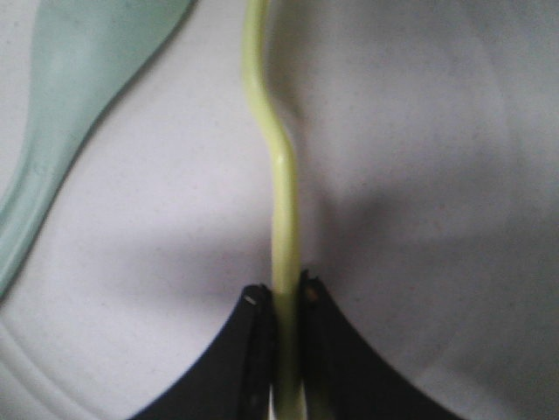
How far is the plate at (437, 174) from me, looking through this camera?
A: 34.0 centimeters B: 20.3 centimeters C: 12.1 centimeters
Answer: C
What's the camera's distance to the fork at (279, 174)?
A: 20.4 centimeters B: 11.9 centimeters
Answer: B
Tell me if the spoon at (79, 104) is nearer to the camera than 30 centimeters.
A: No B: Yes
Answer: B
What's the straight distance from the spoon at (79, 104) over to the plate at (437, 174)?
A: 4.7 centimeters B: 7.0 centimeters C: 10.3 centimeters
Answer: C
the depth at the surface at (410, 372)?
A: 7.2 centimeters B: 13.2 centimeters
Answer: B
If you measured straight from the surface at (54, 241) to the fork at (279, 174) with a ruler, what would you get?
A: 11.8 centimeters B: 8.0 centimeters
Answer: B
